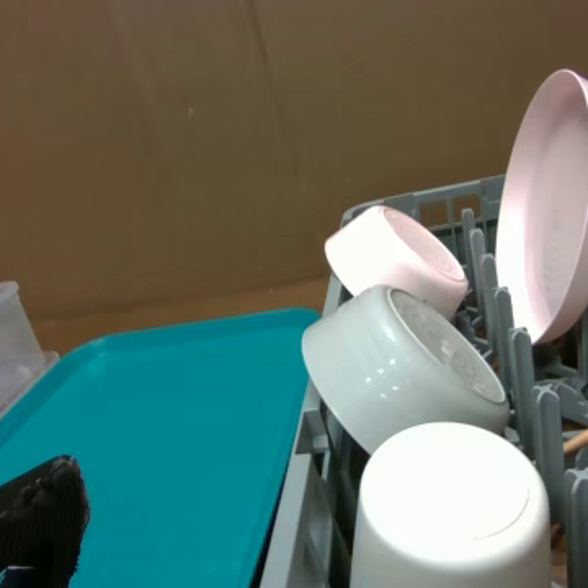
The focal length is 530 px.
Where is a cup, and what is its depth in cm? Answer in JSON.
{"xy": [448, 507], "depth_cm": 15.0}
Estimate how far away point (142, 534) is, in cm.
34.0
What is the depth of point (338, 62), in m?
0.54
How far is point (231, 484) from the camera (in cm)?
36.2
